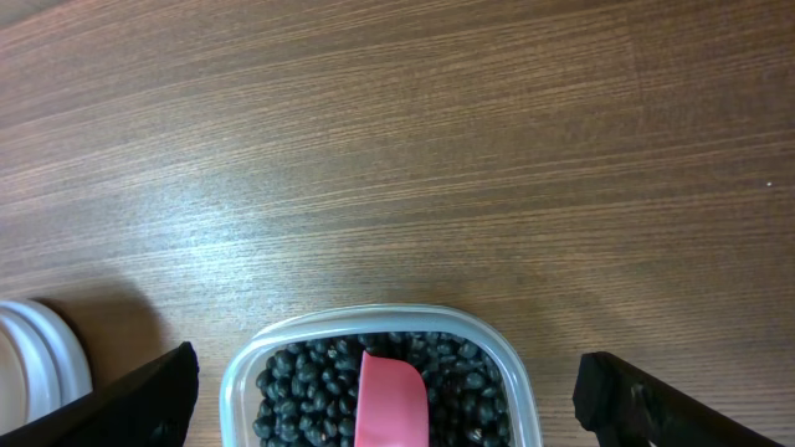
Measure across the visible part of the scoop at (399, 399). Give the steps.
True span ≈ 3.4 cm
Edges: (358, 399), (426, 399)
Apparent span = 426 - 358 = 68 px
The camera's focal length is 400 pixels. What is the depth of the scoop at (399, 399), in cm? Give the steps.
Depth = focal length · true span / apparent span = 400 · 3.4 / 68 = 20.0 cm
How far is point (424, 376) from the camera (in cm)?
21.6
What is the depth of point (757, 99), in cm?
21.9
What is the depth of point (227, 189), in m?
0.302
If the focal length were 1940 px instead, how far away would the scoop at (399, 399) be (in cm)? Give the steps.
Depth = focal length · true span / apparent span = 1940 · 3.4 / 68 = 97.0 cm
